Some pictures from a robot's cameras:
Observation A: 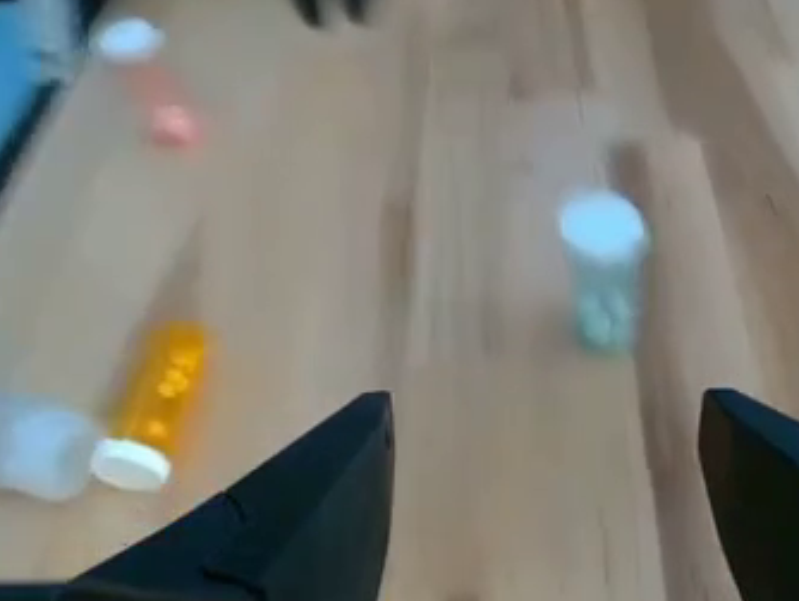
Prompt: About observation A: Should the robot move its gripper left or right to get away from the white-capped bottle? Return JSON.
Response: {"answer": "left"}

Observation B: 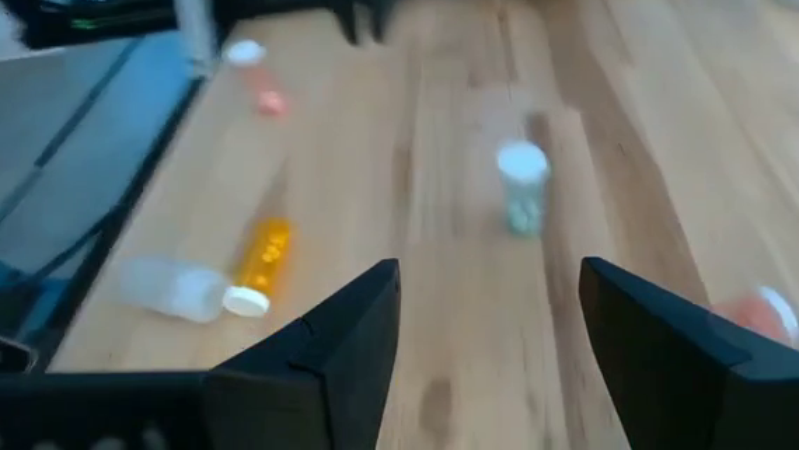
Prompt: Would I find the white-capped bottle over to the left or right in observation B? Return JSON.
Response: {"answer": "right"}

